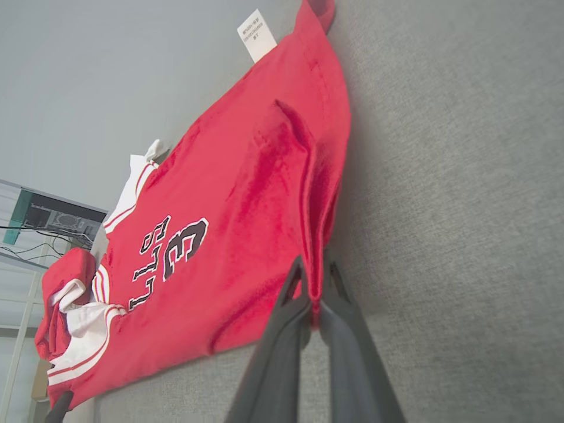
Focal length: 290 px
Please report the distance between the lens and point <76, 222>. Answer: The image puts point <76, 222> at a depth of 54.5 inches.
Tell me how far it is between the jersey located at <241, 194> and point <493, 352>. Answer: Taking depth into account, the jersey located at <241, 194> and point <493, 352> are 5.9 inches apart.
How much greater is the camera distance to the jersey located at <241, 194> than to point <493, 352>? Answer: Compared with point <493, 352>, the jersey located at <241, 194> is farther from the lens by 4.0 inches.
If you measured straight from point <83, 273> to point <561, 306> with a ruler, what would you get? Answer: Point <83, 273> and point <561, 306> sit about 21.5 inches from each other.
How much distance separates the camera from point <425, 187>? Answer: From the viewpoint of this photo, point <425, 187> is 4.8 inches away.
From where the camera stands, is point <83, 273> or point <561, 306> closer? Answer: Between point <83, 273> and point <561, 306>, the one closer to the camera is point <561, 306>.
what is distance of point <408, 169> to the camera Answer: Looking through the camera, point <408, 169> is about 5.1 inches away.
